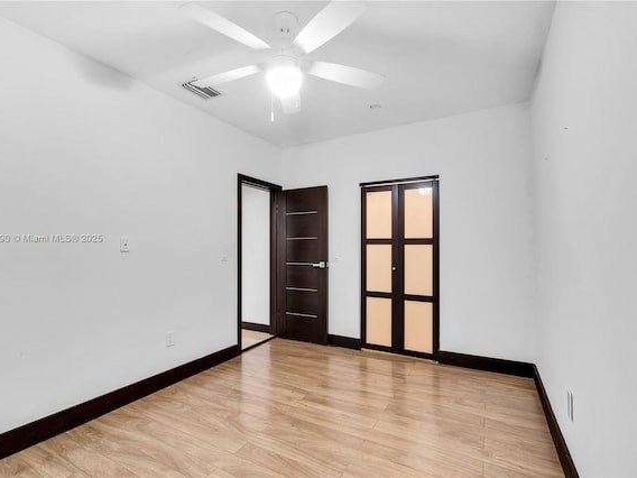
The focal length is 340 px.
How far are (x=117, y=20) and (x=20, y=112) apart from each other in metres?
0.87

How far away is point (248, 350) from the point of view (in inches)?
167

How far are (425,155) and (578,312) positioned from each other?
2587 millimetres

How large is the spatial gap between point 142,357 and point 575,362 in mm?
3117

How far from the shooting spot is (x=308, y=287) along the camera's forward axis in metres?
4.64

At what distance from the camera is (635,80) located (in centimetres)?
101

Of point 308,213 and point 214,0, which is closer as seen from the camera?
point 214,0

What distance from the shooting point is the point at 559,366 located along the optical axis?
222cm

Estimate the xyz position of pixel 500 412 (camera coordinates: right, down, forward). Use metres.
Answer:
(1.42, 1.35, 2.68)

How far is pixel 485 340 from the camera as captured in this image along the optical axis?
11.8ft

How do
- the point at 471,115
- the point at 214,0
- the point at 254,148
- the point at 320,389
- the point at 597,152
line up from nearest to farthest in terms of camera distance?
the point at 597,152 < the point at 214,0 < the point at 320,389 < the point at 471,115 < the point at 254,148

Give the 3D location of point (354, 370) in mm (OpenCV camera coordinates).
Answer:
(378, 1367, 3569)

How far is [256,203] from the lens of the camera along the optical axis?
17.1 ft

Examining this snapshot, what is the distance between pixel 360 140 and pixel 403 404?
3025mm

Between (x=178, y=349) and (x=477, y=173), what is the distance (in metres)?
3.52

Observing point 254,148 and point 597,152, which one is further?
point 254,148

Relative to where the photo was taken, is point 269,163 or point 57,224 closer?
point 57,224

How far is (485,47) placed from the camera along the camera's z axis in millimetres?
2471

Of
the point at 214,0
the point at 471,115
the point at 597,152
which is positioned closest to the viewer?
the point at 597,152

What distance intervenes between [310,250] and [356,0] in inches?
133

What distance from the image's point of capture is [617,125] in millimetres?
1170

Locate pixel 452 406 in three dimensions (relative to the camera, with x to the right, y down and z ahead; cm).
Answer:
(108, 135, 278)

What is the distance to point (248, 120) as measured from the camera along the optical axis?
152 inches
